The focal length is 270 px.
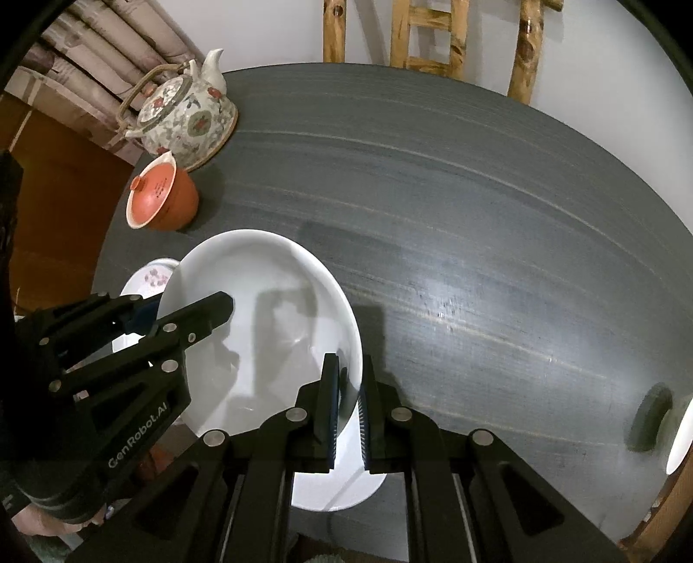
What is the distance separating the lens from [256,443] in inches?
2.41

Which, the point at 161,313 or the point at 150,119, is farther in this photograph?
the point at 150,119

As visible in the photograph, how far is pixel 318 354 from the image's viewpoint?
0.131 meters

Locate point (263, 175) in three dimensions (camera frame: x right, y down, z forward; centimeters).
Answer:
(-8.9, -12.4, 25.5)

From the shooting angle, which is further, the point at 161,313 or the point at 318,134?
the point at 318,134

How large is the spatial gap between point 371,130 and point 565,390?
32.0 centimetres

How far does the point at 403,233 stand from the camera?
220 millimetres

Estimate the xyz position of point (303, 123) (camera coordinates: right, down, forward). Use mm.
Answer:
(-49, -190, 257)

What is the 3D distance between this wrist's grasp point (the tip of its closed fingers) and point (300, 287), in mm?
45

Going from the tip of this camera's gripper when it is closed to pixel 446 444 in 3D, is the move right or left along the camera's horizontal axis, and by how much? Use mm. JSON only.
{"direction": "right", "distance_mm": 28}

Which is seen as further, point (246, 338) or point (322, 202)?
point (322, 202)

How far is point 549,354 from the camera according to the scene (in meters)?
0.181

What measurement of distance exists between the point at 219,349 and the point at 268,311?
3.8cm

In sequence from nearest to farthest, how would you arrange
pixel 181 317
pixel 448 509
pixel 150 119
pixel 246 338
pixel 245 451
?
pixel 448 509 → pixel 245 451 → pixel 181 317 → pixel 246 338 → pixel 150 119

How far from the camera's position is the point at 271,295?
0.431 feet

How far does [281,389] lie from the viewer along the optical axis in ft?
0.443

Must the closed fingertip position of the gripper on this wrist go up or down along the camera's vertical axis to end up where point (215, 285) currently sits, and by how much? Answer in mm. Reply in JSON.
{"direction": "up", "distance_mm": 40}

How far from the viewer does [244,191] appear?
256mm

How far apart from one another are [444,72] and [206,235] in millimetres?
432

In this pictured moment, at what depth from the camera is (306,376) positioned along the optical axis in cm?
13.2

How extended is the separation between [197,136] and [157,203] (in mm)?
100

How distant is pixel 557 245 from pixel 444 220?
11.8 centimetres

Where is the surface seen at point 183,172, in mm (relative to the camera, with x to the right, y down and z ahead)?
(-169, -124, 218)

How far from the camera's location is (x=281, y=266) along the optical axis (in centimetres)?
12.1

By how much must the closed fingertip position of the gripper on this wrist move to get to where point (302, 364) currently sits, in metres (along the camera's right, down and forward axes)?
(-0.024, 0.001, 0.005)

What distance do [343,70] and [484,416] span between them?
1.373 feet

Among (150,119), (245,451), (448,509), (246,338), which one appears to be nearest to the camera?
(448,509)
